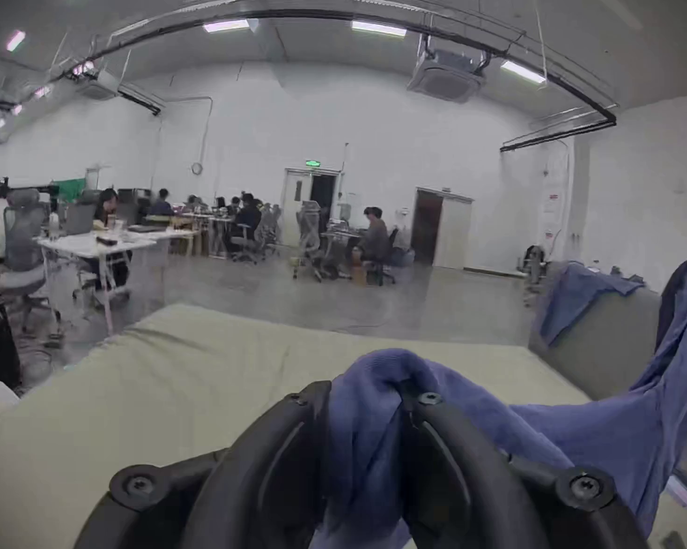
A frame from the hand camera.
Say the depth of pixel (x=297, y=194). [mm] Approximately 6878 millimeters.
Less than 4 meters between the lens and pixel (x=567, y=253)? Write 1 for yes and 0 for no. 0
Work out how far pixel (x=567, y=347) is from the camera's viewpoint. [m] It's roughly 0.910 meters from the lens.
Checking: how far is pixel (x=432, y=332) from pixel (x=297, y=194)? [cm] Looks like 542.0 centimeters.
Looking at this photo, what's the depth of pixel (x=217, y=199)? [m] I'd say 6.447 meters.
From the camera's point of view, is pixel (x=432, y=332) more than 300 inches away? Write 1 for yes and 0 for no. 0
